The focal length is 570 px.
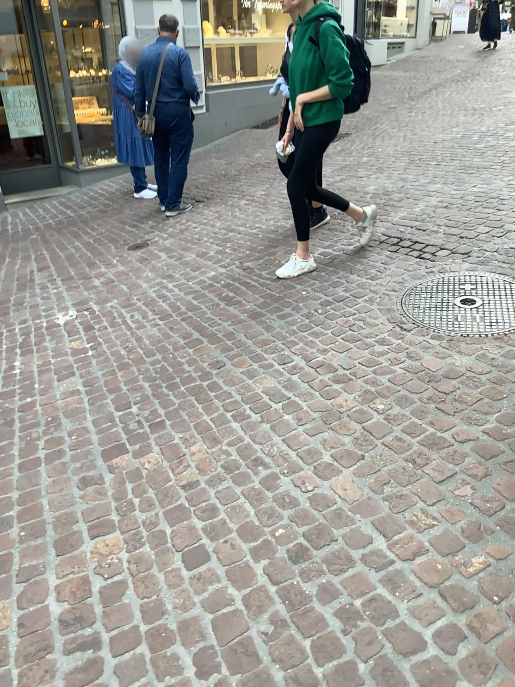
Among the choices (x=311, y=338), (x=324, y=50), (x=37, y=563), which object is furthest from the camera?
(x=324, y=50)

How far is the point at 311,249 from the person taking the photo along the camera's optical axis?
13.2ft

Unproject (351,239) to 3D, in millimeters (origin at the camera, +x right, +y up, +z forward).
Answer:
(684, 699, 4117)

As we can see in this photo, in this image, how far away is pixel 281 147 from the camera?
3500mm

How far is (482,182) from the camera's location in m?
4.77

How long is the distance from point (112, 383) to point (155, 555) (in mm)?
1152

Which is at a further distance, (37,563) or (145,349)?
(145,349)

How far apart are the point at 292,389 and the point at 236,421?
32 centimetres

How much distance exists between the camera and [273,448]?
223 cm

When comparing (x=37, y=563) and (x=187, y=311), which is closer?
(x=37, y=563)

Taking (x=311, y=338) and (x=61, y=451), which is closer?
(x=61, y=451)

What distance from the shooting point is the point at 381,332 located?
9.67 feet

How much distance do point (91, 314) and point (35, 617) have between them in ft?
7.25

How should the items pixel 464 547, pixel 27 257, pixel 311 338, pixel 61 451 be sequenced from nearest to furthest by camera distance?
1. pixel 464 547
2. pixel 61 451
3. pixel 311 338
4. pixel 27 257

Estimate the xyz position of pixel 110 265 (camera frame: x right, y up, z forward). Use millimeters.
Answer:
(-1122, 538, 4379)

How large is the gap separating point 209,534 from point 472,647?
0.83 meters

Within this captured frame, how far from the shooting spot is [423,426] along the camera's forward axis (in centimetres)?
224

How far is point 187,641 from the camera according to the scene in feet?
5.10

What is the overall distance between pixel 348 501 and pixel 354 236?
8.51 feet

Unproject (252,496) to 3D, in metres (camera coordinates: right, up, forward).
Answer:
(-0.01, -0.57, 2.01)

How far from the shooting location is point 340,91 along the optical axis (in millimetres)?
3293

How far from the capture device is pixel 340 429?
2.29m

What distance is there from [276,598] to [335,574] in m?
0.19
